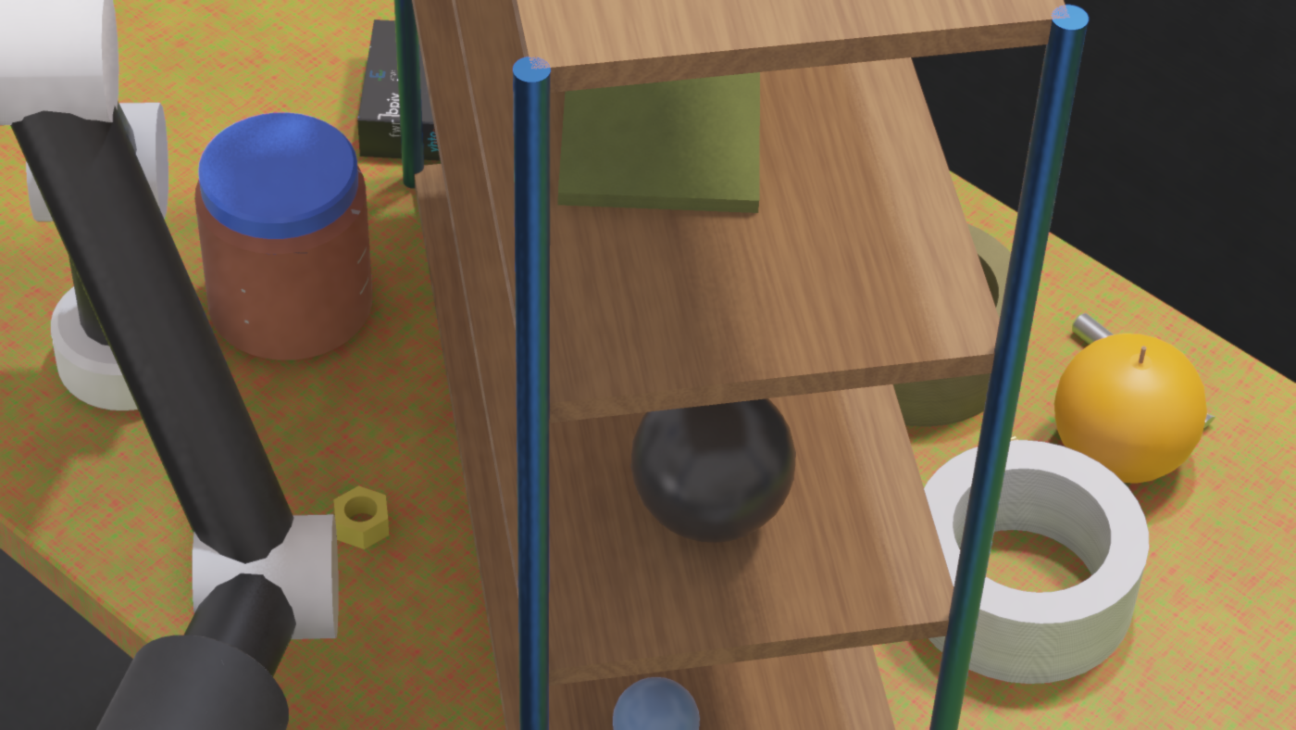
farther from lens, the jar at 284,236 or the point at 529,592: the jar at 284,236
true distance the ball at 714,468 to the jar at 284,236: 0.36 m
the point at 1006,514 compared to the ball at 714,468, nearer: the ball at 714,468
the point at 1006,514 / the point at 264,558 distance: 0.38 m
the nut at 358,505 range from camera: 1.45 m
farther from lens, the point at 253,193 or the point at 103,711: the point at 103,711
